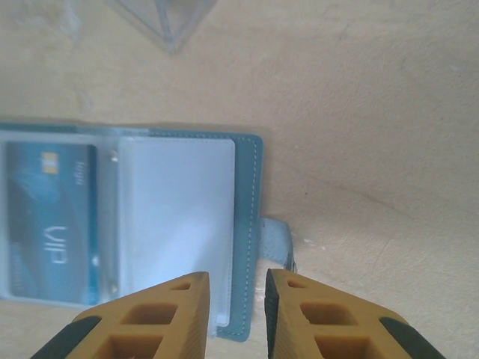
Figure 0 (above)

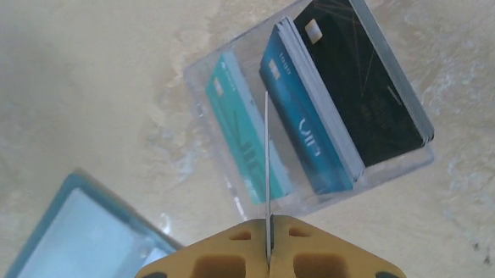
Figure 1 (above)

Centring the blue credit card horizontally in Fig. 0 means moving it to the right.
